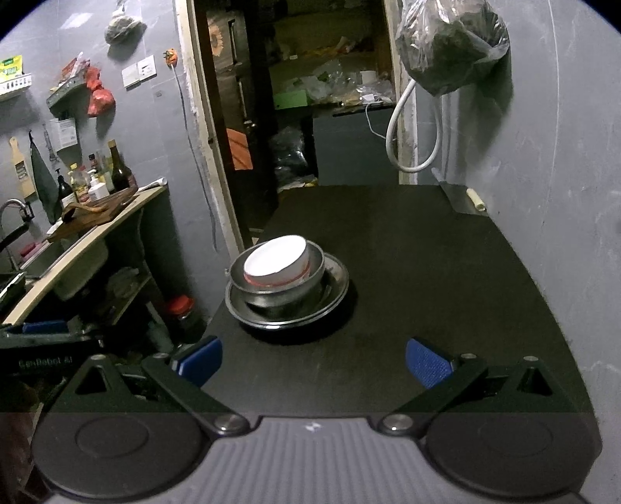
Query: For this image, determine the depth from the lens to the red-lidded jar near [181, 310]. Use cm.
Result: Around 122.9 centimetres.
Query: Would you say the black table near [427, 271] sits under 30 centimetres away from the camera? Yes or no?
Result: No.
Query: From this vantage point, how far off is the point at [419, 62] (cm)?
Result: Around 43.0 centimetres.
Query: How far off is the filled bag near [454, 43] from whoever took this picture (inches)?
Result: Around 12.7 inches.
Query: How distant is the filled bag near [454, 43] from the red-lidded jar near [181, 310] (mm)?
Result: Around 1368 millimetres.
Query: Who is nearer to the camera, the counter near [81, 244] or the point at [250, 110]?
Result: The counter near [81, 244].
